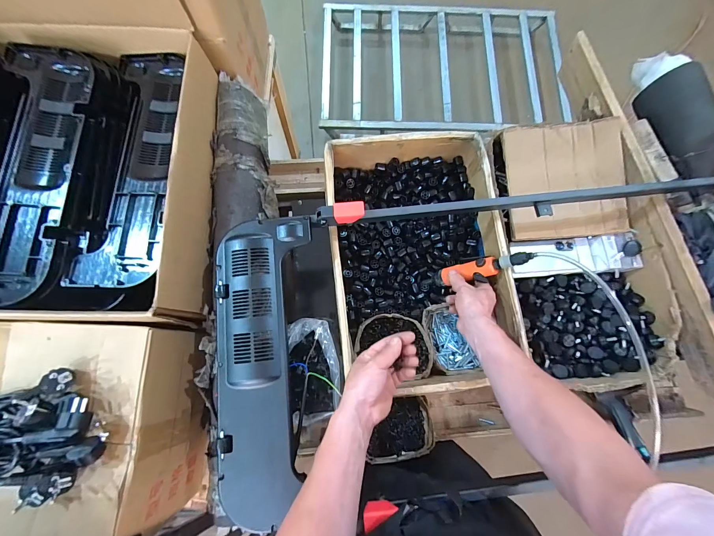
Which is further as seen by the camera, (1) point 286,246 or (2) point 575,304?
(2) point 575,304

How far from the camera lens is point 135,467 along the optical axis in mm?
444

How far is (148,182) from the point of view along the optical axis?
53.6cm

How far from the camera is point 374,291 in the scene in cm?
70.7

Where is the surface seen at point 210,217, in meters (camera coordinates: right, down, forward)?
(-0.301, -0.104, 0.617)

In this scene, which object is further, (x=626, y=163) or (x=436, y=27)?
(x=436, y=27)

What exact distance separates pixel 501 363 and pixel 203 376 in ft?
1.636

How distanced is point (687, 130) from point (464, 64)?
1.332 meters

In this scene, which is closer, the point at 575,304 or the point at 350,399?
the point at 350,399

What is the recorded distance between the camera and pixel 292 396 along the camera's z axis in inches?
22.17

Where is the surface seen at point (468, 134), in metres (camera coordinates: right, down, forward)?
(0.243, -0.289, 0.654)

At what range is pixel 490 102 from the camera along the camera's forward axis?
5.298ft

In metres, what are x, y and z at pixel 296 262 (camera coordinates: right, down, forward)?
(-0.178, -0.017, 0.881)

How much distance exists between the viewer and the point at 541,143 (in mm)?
701

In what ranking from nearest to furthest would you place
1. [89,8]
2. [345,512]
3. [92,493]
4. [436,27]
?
[345,512] → [92,493] → [89,8] → [436,27]

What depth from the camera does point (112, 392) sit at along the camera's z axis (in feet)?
1.500

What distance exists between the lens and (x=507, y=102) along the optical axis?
1.775 meters

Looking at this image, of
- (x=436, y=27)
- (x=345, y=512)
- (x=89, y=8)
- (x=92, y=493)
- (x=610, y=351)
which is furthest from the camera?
(x=436, y=27)

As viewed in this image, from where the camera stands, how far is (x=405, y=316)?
67.5 cm

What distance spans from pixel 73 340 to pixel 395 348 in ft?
1.659

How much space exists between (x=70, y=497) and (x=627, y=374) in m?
0.987

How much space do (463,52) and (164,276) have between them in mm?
1997

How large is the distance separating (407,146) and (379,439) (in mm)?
658
